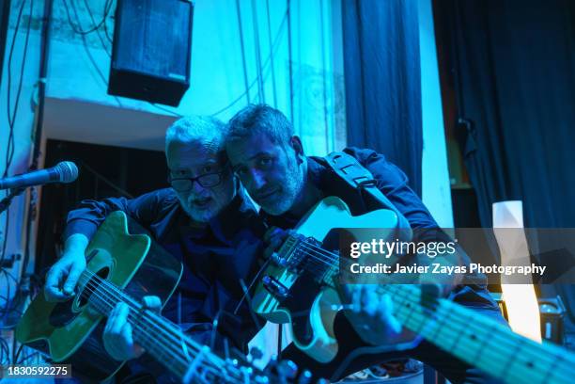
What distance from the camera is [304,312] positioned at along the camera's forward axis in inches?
35.2

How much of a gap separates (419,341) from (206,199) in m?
0.72

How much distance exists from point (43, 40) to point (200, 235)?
1412 mm

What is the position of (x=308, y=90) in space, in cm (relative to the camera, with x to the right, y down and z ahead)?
(14, -65, 247)

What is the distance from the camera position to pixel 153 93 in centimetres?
184

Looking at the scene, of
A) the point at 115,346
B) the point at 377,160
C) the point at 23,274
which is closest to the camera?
the point at 115,346

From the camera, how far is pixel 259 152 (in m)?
1.10

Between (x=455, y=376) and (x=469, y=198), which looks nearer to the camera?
(x=455, y=376)

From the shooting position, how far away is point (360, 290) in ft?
2.32

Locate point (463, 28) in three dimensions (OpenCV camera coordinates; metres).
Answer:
(1.44, -1.34, 3.15)

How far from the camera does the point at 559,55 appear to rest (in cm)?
291

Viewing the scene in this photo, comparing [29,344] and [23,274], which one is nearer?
[29,344]

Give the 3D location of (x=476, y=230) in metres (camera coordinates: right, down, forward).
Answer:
(1.41, 0.28, 2.86)

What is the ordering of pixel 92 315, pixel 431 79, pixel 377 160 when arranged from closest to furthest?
pixel 92 315
pixel 377 160
pixel 431 79

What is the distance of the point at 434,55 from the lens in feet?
9.99

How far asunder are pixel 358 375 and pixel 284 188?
49.8 inches

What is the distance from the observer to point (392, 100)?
2.21 meters

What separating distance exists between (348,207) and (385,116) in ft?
4.33

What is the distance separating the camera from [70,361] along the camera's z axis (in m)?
1.02

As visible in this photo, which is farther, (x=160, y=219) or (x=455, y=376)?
(x=160, y=219)

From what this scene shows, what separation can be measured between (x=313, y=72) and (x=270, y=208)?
5.30ft

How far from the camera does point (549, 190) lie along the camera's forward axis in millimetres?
2842

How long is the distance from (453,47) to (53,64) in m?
2.87
